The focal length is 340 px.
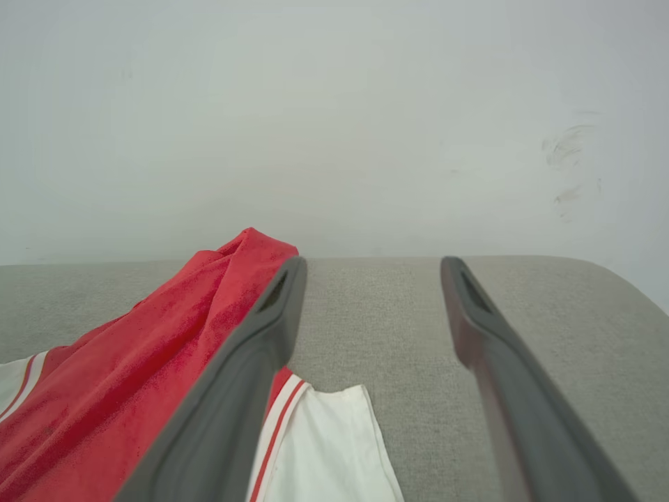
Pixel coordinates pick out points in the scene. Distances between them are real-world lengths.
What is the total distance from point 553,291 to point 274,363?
1.281ft

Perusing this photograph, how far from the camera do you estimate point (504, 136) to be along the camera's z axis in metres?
0.539

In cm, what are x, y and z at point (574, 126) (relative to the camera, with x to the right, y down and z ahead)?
(39.7, -20.7, 51.6)

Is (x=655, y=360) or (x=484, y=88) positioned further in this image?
(x=484, y=88)

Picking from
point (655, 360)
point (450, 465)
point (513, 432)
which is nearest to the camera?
point (513, 432)

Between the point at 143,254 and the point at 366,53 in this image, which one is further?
the point at 143,254

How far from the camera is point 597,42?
0.459m

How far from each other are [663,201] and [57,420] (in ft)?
2.893

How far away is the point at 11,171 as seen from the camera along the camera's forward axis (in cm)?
69.4

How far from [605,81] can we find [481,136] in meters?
0.204

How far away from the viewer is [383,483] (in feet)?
0.683

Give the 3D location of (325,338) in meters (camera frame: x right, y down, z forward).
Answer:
(-0.008, 0.083, 0.327)

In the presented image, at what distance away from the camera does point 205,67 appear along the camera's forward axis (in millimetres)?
557

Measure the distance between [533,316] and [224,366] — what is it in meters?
0.344

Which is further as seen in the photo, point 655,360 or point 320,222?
point 320,222

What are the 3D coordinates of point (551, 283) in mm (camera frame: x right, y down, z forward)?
(262, 39, 384)

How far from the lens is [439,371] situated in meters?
0.280

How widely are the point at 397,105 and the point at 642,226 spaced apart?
518mm

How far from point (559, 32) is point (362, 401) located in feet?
1.902

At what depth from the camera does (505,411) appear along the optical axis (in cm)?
6.2

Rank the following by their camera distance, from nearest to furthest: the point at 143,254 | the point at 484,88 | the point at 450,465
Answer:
the point at 450,465, the point at 484,88, the point at 143,254

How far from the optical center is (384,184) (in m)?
0.605

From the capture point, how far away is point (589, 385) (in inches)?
9.96
